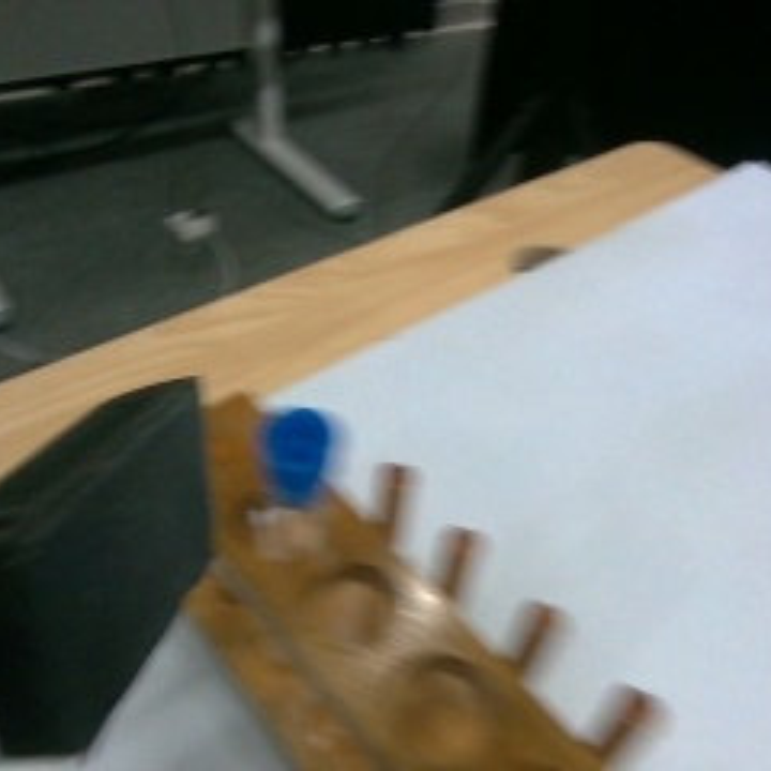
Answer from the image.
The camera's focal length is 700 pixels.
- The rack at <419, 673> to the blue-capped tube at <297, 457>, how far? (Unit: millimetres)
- 54mm
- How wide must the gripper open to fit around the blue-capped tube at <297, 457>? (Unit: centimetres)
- 1.3cm
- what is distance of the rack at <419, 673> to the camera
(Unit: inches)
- 5.9in
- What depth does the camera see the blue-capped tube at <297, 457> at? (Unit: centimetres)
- 14.4cm
